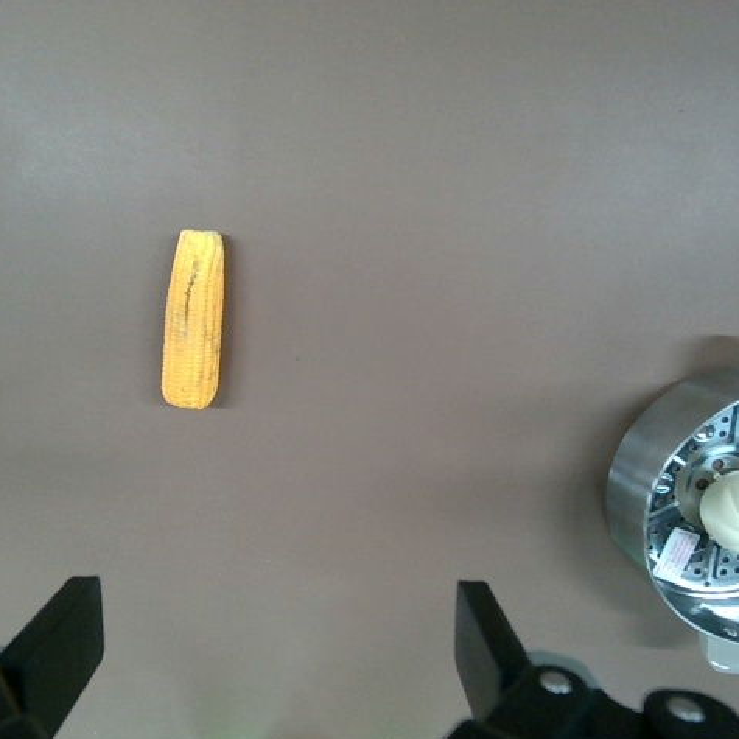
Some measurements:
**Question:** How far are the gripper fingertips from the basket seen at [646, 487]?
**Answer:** 44.1 cm.

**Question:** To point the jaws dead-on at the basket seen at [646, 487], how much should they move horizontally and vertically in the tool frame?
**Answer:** 28.4 cm to the right / 7.3 cm down.

